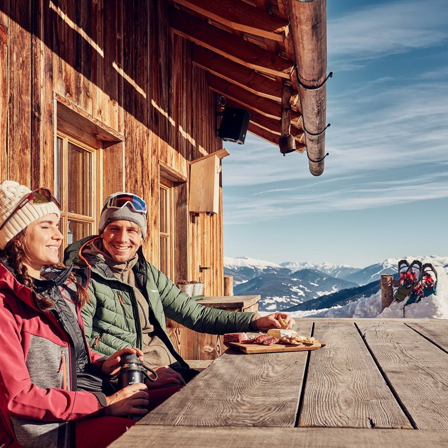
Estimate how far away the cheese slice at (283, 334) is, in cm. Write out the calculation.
Opposite edges: (266, 332), (296, 334)
Real size ~ 13.4 cm
Size in the image = sqrt((296 - 266)**2 + (334 - 332)**2) = 30 px
Focal length ~ 550 px
Depth = focal length * real size / size in the image = 550 * 13.4 / 30 = 245.7 cm
